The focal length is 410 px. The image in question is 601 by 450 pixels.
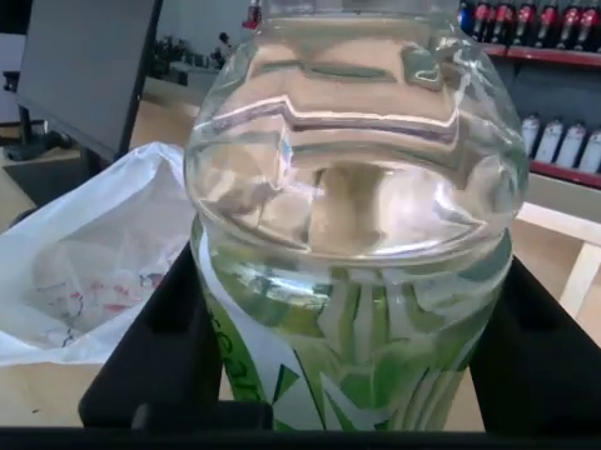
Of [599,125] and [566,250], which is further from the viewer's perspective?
[599,125]

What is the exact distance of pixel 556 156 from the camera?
1.774 meters

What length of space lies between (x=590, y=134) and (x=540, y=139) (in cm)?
23.0

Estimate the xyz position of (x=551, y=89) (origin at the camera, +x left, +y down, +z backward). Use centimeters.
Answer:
(-117.3, -63.6, -187.5)

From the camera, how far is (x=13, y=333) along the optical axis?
0.336 m

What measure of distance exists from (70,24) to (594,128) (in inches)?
80.69

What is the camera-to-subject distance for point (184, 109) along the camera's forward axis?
715 millimetres

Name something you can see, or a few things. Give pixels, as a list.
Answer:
- bottle (357,214)

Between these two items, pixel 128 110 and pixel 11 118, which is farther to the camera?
pixel 11 118

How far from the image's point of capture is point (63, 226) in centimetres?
48.8

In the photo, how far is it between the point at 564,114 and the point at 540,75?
8.40 inches

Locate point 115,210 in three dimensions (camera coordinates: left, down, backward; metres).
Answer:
(0.232, -0.018, -0.518)

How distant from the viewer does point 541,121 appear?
1.951 metres

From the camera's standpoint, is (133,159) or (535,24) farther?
(535,24)

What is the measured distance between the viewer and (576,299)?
0.331 meters

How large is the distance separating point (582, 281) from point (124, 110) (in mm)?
560

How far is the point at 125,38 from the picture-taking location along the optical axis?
0.564m

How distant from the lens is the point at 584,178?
1.655m
